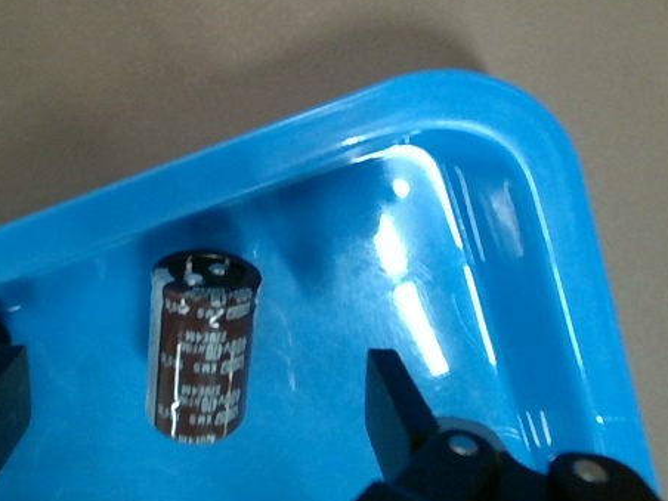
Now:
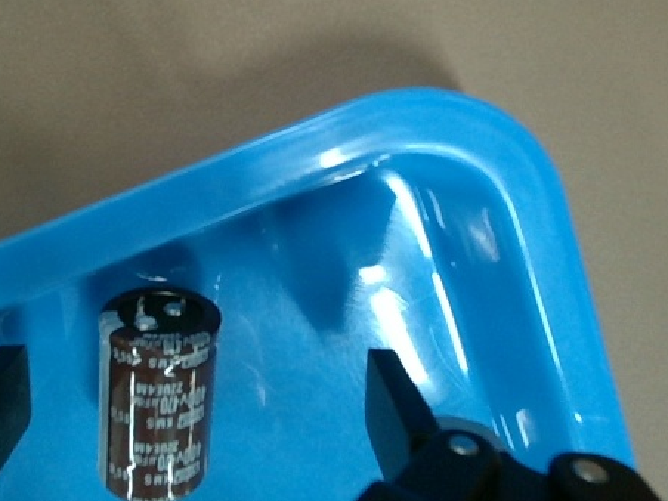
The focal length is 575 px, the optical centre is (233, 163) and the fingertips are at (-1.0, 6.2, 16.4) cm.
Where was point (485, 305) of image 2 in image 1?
[506, 277]
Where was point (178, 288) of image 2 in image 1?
[221, 252]
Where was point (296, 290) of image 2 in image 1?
[329, 258]
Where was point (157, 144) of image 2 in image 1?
[205, 119]
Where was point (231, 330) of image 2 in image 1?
[268, 292]
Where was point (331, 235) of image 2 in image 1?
[366, 206]
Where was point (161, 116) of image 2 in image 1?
[209, 93]
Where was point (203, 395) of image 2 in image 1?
[244, 346]
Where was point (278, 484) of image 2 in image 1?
[306, 437]
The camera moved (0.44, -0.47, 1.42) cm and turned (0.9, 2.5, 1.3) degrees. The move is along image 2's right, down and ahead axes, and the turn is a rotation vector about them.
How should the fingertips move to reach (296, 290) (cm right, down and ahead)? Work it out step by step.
Same point in image 1: (329, 258)
Lens distortion: small
Without the rotation = (329, 258) rotated by (-0.9, -2.5, -1.3) degrees = (306, 265)
Disparity in y = 265 - 290 = -25 px
Pixels from centre = 265 - 163 = 102 px
Depth = (focal length * move down - pixels from centre * move ahead) / disparity = (575 * (-0.47) - 102 * 1.42) / (-25) = (-270.25 - 144.84) / (-25) = -415.09 / (-25) = 16.6 cm
Right of the camera = (x - centre x) * depth / focal length = (296 - 233) * 16.6 / 575 = 1.8 cm
Down from the camera = (y - centre y) * depth / focal length = (290 - 163) * 16.6 / 575 = 3.7 cm
From the fingertips = (right, down, depth) - fingertips = (1.8, 3.7, 16.6) - (-1.0, 6.2, 16.4) = (2.8, -2.5, 0.2) cm
Would the fingertips close on that exact spot? no
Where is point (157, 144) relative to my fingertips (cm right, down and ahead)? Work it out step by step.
Same point in image 1: (205, 119)
Lens distortion: small
Without the rotation = (205, 119) rotated by (-0.9, -2.5, -1.3) degrees = (179, 129)
Disparity in x = 179 - 157 = 22 px
Pixels from centre = 179 - 233 = -54 px
Depth = (focal length * move right - pixels from centre * move ahead) / disparity = (575 * 0.44 - (-54) * 1.42) / 22 = (253 - (-76.68)) / 22 = 329.68 / 22 = 15.0 cm
Right of the camera = (x - centre x) * depth / focal length = (157 - 233) * 15.0 / 575 = -2.0 cm
Down from the camera = (y - centre y) * depth / focal length = (144 - 163) * 15.0 / 575 = -0.5 cm
From the fingertips = (right, down, depth) - fingertips = (-2.0, -0.5, 15.0) - (-1.0, 6.2, 16.4) = (-1.0, -6.7, -1.4) cm
Would the fingertips close on that exact spot? no
